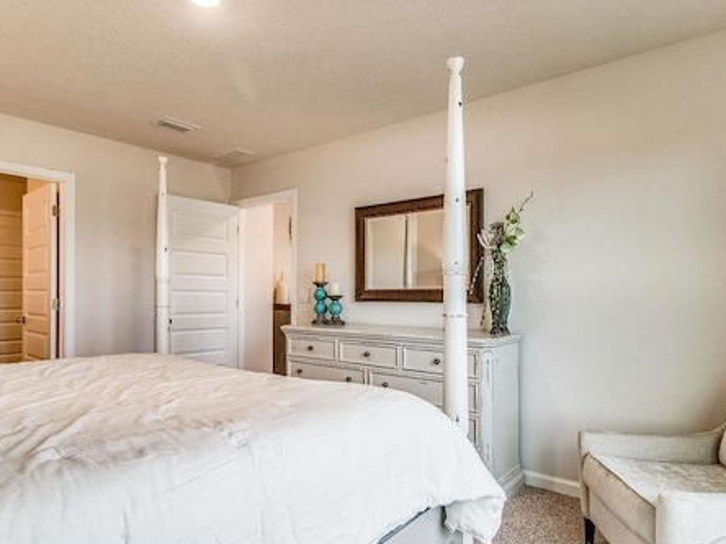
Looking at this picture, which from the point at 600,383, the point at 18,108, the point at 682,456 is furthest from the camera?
the point at 18,108

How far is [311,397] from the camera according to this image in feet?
5.42

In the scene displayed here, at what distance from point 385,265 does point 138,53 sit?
6.98 feet

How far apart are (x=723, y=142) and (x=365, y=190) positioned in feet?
7.47

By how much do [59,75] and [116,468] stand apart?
280 cm

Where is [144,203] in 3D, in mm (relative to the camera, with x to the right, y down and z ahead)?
(-1995, -619, 4350)

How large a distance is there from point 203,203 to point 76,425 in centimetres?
349

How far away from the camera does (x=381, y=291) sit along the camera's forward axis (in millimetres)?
3753

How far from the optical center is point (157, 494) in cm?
95

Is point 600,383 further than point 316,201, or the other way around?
point 316,201

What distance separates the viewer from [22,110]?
11.2 ft

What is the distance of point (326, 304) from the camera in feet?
13.0

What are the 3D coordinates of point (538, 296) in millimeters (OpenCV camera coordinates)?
(1082, 158, 3041)

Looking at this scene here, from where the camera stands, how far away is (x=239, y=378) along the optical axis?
204 centimetres

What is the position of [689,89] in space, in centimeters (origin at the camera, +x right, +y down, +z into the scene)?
(168, -94, 263)

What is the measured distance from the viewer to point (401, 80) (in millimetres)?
3024

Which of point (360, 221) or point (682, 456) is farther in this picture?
point (360, 221)

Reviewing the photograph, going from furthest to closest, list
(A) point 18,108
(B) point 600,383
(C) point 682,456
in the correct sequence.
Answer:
(A) point 18,108, (B) point 600,383, (C) point 682,456

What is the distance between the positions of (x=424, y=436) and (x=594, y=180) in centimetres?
201

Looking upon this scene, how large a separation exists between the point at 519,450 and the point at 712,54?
2396 millimetres

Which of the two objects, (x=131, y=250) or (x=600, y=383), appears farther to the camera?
(x=131, y=250)

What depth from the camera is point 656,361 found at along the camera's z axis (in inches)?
104

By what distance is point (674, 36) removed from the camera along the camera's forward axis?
2.60m
